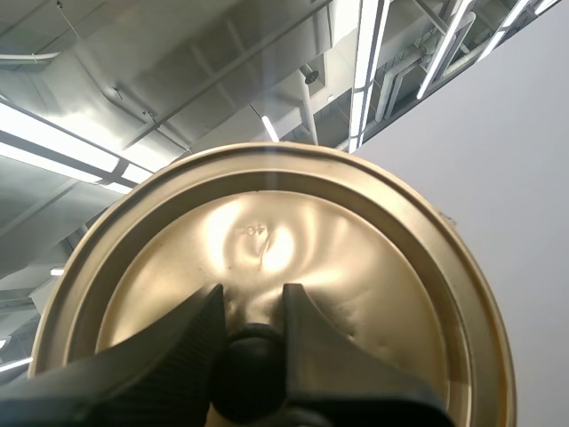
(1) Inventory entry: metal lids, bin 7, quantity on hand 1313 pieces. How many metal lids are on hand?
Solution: There are 1313 pieces on hand.
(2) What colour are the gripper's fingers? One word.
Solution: Black
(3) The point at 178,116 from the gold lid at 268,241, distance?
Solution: ~1.911 metres
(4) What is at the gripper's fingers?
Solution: A round, shiny gold metal object, like a lid or the end of a can, is right at the gripper's fingers.
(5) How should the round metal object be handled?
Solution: Grip it gently by its raised rim, since the thin metal could dent.
